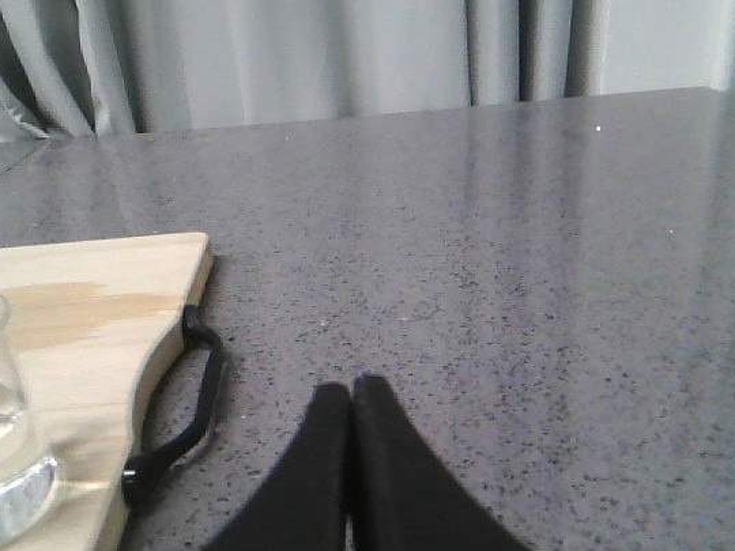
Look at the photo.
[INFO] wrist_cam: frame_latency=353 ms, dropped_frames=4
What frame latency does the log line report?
353 ms
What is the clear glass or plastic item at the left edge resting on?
the light wooden board
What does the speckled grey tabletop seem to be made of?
It looks like polished stone, such as granite, or something made to look like it.
what is distance of the spot at pixel x=251, y=460 to the camera
(Unit: inches) Reply in plain English.
The spot at pixel x=251, y=460 lies at roughly 9.4 inches from the camera.
Find the distance between the spot at pixel x=67, y=221 and the camera. (Unit: inches) Reply in plain English.
The estimated depth of the spot at pixel x=67, y=221 from the camera is 18.3 inches.
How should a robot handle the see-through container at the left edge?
grip it gently and keep it upright
Which one is closer up, the spot at pixel x=595, y=306 or the black handle located at x=180, y=404? Reply in plain English.
Measured from the camera, the closer of the spot at pixel x=595, y=306 and the black handle located at x=180, y=404 is the black handle located at x=180, y=404.
